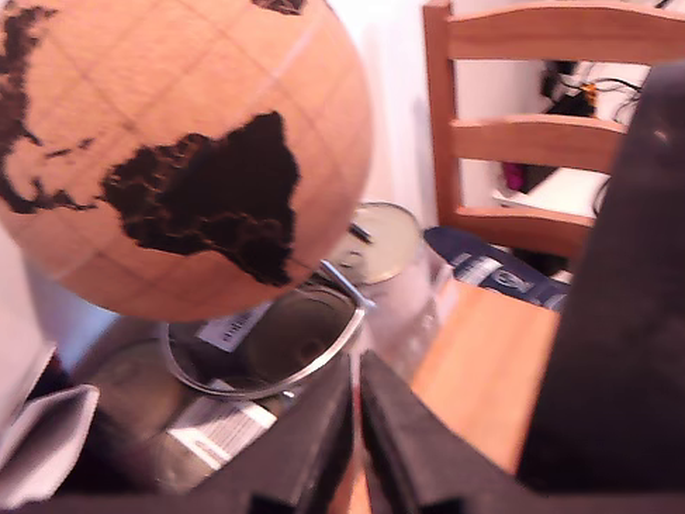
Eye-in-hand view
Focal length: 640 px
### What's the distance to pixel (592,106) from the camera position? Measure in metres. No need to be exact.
Approximately 1.30 metres

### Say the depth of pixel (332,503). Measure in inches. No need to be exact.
Approximately 4 inches

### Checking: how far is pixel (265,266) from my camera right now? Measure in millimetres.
Approximately 360 millimetres

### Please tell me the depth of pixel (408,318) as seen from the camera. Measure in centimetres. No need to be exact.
Approximately 53 centimetres

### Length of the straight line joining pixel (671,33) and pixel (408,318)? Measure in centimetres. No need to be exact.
Approximately 36 centimetres

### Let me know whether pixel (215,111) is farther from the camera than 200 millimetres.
Yes

